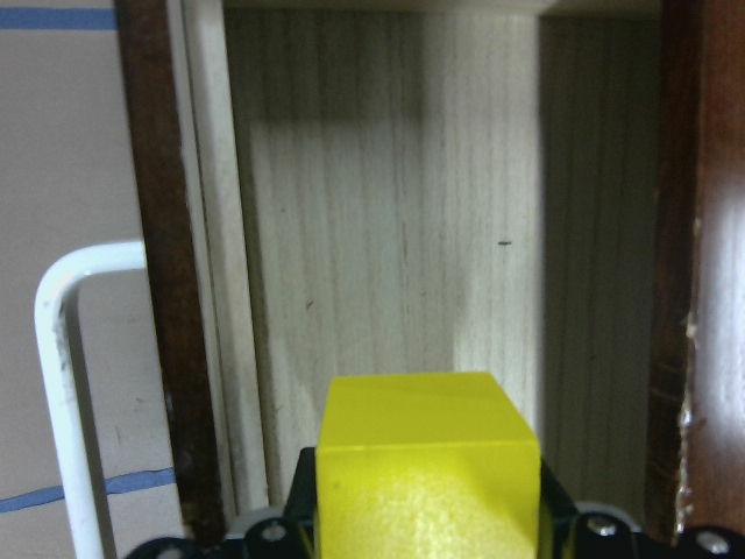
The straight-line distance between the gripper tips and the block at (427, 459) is 40 mm.
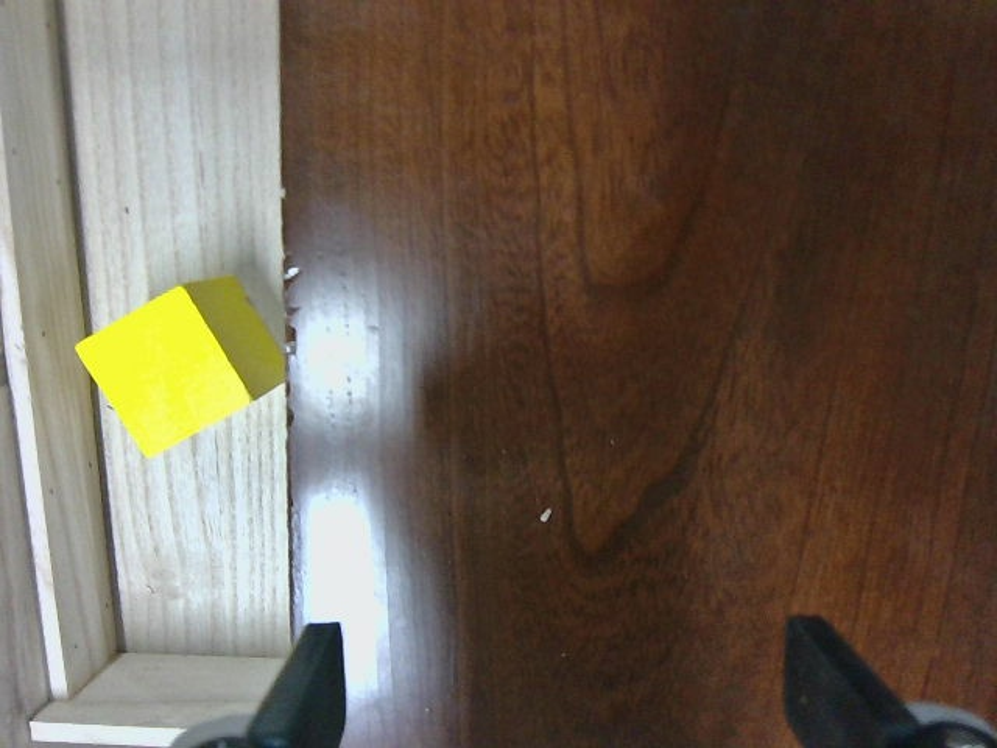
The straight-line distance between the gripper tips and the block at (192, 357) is 175 mm.
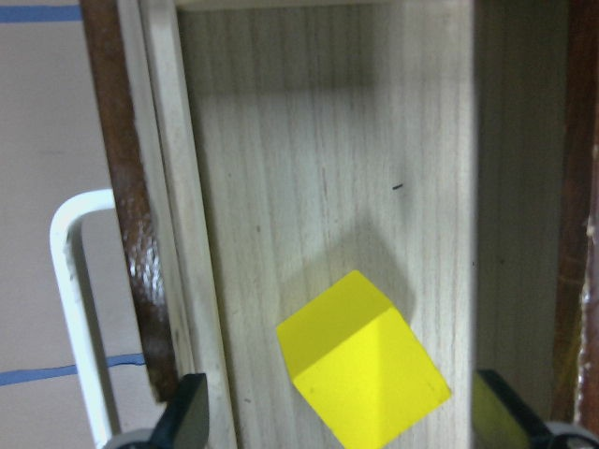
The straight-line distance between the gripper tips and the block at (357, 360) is 13 mm.
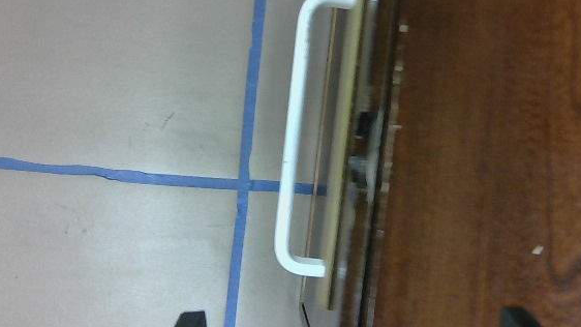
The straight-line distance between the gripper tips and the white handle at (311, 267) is 146 mm.
